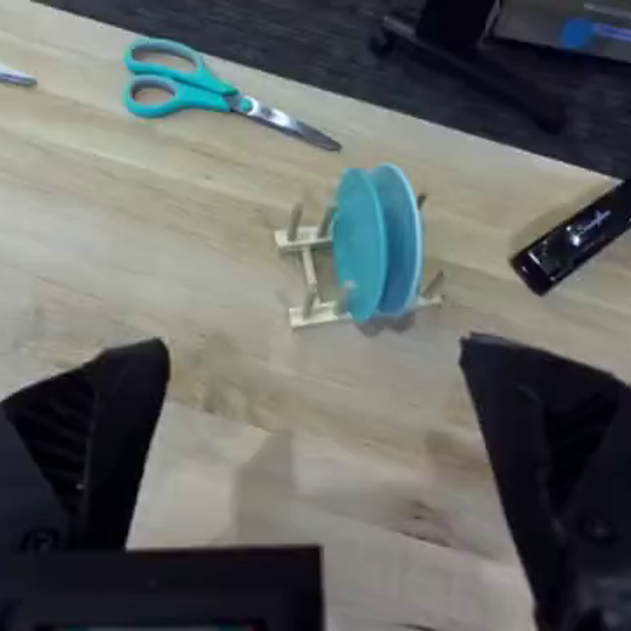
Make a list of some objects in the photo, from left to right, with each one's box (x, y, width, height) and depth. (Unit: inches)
teal scissors: [124, 39, 218, 112]; 22.5 in
teal plate: [333, 168, 54, 155]; 18.2 in
teal plate: [372, 163, 50, 153]; 17.4 in

